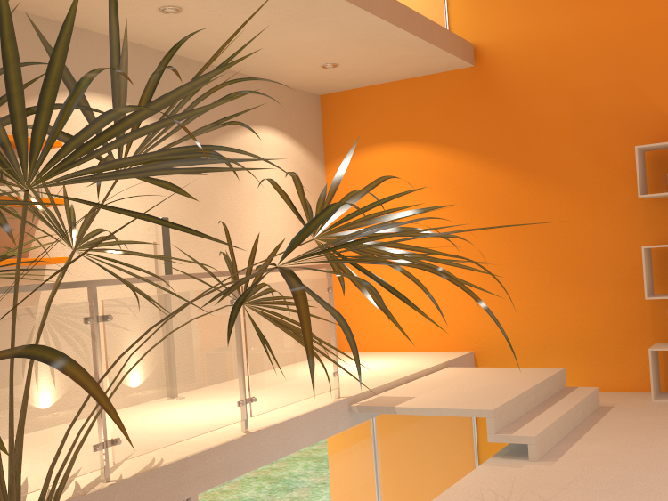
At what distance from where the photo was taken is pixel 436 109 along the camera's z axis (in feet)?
24.1

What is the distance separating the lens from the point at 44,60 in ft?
16.9

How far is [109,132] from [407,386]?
14.8ft

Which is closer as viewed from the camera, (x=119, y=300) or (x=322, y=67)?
(x=119, y=300)

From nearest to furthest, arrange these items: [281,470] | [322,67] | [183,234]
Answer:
[281,470] → [183,234] → [322,67]

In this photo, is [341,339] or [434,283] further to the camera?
[341,339]

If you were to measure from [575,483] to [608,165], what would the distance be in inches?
130

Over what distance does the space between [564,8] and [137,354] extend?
4885 mm

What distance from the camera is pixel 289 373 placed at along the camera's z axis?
15.6ft

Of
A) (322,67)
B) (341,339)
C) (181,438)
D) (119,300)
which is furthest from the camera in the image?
(341,339)

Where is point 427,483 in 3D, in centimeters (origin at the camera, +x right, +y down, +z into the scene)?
(76, 188, 630)

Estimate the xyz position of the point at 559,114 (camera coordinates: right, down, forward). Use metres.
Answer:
(1.95, -1.18, 6.75)

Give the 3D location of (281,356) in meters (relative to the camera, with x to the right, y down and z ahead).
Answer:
(-0.31, 0.63, 4.69)

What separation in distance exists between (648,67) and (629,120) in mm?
450

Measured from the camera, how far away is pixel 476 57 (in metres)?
7.13

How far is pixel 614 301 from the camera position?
21.5 feet

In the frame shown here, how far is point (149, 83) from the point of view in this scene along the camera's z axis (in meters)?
2.03

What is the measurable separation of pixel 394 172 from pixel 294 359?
3234 mm

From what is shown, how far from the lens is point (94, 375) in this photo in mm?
3498

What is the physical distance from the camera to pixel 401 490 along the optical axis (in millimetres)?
5896

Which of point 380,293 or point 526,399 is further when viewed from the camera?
point 380,293

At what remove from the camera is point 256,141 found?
704cm

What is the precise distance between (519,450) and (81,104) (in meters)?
3.71
